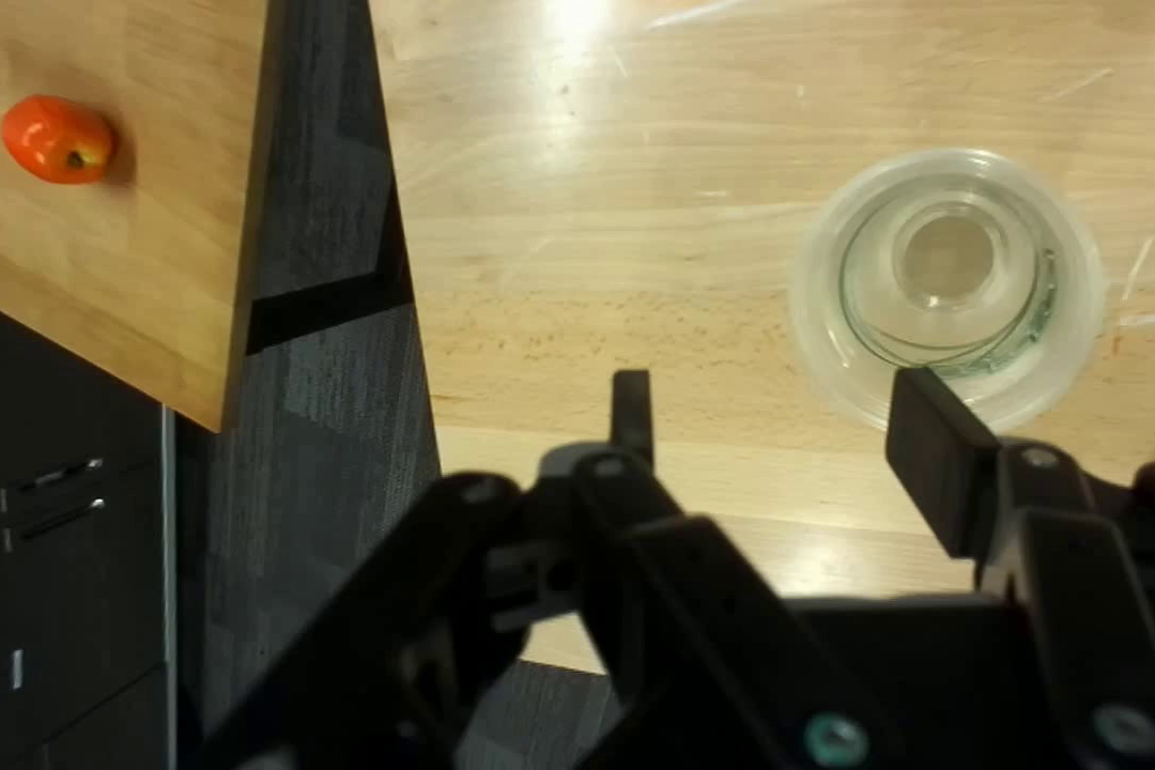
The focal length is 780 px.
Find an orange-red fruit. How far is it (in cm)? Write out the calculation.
Position in the image: (55, 140)
Edges: (50, 183), (73, 101)
Span in pixels = √((73 - 50)² + (183 - 101)²) = 85 px
True span ≈ 7.6 cm
Depth = focal length · true span / span in pixels = 780 · 7.6 / 85 = 69.7 cm
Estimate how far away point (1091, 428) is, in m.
0.36
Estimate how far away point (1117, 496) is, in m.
0.13
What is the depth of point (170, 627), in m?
1.96
